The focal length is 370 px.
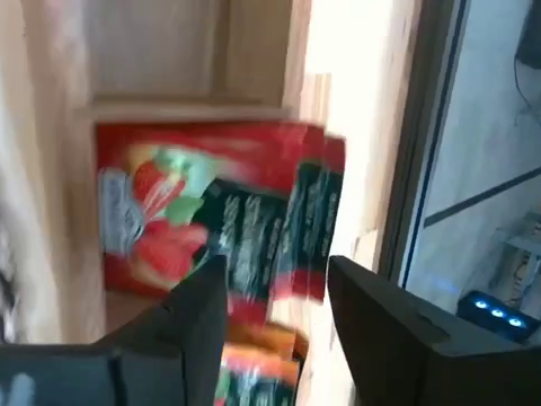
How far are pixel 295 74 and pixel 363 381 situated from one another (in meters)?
0.095

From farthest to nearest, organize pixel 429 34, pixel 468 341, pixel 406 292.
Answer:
pixel 429 34 > pixel 406 292 > pixel 468 341

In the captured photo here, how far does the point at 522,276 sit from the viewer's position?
3027 mm

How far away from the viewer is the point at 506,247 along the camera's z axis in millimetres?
3072

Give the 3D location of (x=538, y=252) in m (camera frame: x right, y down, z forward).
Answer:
(1.990, 0.366, 2.869)

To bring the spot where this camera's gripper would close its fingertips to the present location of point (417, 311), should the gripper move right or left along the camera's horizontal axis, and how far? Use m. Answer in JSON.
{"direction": "right", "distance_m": 0.026}

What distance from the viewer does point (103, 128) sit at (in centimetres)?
10.5

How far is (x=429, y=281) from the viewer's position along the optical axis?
2.444m

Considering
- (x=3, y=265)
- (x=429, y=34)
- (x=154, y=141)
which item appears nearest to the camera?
(x=154, y=141)

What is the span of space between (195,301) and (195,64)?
10.3 centimetres

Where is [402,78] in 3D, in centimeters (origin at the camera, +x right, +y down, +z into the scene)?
(8.4, -8.0, 24.2)

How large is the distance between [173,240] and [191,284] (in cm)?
3.5

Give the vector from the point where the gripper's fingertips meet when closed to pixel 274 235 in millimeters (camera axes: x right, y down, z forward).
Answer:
(-1, -9, 3)

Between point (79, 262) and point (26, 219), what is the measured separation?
0.110 ft

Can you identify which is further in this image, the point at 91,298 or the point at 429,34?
the point at 429,34

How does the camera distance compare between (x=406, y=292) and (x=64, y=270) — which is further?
(x=64, y=270)

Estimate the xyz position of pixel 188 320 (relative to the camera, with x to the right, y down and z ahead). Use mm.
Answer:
(-15, 22, 66)

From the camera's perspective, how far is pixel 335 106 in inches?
8.35

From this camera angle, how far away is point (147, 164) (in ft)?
0.354

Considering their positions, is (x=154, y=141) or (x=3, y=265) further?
(x=3, y=265)

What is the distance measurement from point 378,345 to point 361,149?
179 millimetres

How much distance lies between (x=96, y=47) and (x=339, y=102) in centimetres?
13.5

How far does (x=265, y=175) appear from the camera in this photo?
0.351 feet

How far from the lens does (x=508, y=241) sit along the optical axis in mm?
2984

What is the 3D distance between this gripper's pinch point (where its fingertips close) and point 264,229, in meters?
0.012

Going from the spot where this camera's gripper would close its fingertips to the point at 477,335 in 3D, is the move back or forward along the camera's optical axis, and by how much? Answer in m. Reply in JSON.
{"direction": "back", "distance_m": 0.045}

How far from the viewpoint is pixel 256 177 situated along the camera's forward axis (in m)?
0.107
